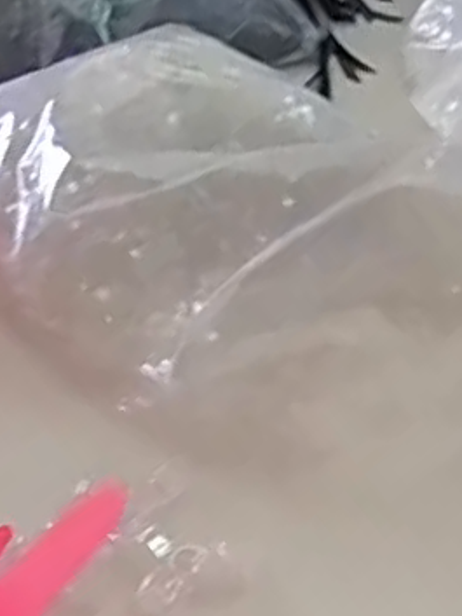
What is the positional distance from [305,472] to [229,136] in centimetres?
23.0

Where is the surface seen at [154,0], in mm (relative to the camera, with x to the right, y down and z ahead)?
(-60, -233, 794)

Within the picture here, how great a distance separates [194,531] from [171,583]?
3.6cm

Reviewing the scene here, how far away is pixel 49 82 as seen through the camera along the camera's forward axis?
2.014ft

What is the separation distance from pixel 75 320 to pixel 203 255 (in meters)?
0.077

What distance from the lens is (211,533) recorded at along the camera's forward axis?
409 mm

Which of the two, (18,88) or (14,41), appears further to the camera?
(14,41)

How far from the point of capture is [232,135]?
58.6 centimetres

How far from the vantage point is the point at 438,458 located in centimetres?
44.0

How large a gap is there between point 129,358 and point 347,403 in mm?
107

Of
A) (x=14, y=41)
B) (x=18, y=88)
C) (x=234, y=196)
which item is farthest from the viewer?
(x=14, y=41)

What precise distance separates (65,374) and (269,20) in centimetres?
39.3

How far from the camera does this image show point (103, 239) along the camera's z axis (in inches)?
20.57

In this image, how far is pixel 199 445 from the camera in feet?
1.423

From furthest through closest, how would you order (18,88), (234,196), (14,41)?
1. (14,41)
2. (18,88)
3. (234,196)

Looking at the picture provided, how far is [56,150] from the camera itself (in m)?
0.553

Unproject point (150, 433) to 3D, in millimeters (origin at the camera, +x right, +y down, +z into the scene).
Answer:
(-36, 57, 437)

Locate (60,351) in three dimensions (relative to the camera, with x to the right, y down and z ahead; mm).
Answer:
(-86, 22, 488)

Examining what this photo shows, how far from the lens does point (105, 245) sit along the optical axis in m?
0.520

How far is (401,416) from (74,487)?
0.498ft

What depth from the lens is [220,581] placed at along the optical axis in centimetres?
37.7
